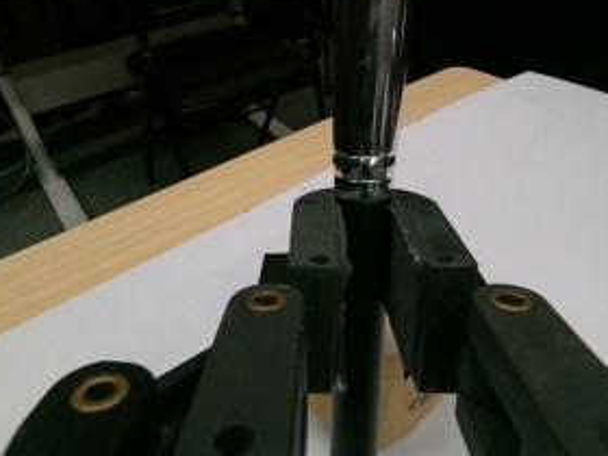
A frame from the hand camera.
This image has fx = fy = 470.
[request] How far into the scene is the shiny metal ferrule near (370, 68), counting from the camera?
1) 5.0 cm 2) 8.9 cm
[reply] 2
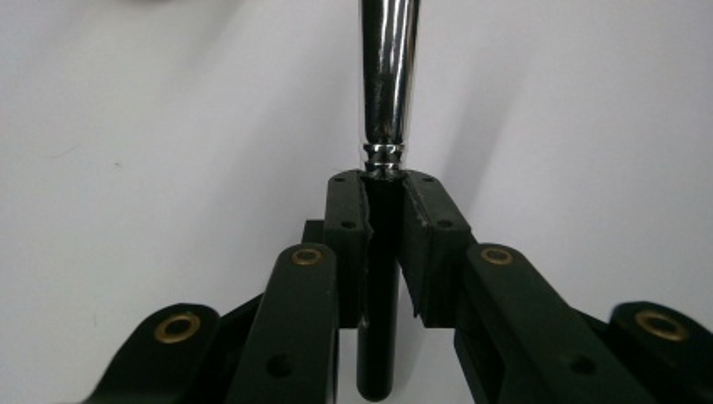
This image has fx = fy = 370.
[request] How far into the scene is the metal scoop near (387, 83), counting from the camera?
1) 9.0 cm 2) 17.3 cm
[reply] 1
